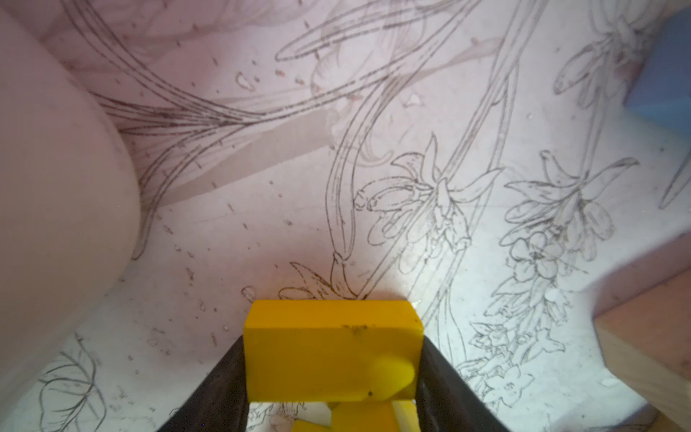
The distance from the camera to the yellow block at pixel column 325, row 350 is 8 cm.
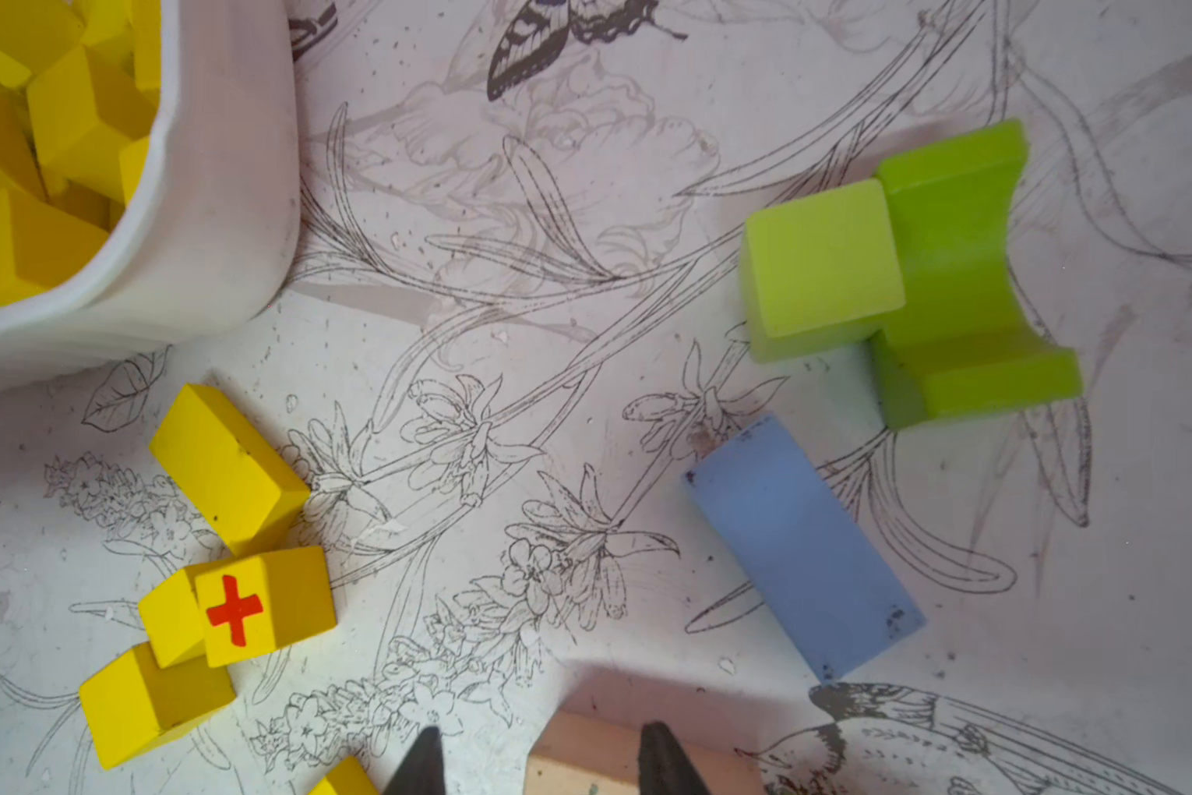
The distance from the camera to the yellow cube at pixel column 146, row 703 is 18 cm.
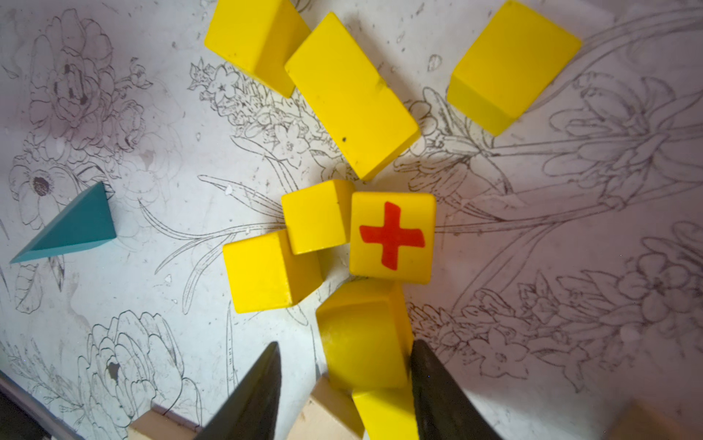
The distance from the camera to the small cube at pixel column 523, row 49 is 7 cm.
